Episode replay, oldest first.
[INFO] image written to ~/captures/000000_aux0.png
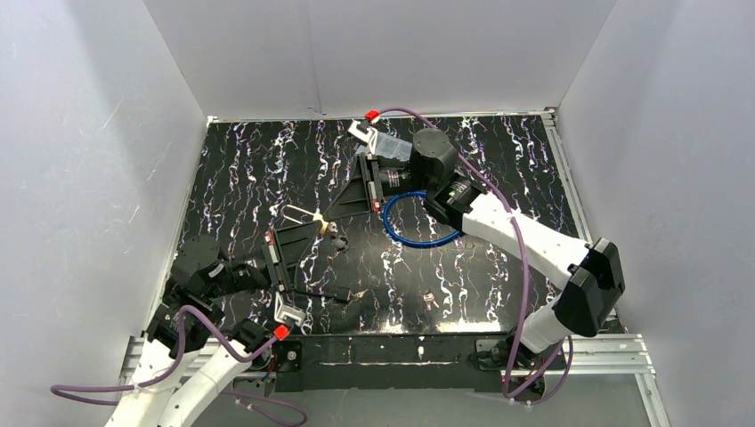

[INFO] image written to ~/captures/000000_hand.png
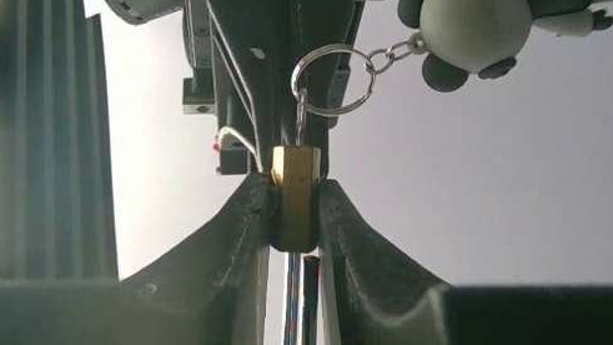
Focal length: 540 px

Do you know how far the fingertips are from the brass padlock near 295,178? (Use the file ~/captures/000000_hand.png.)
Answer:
2 centimeters.
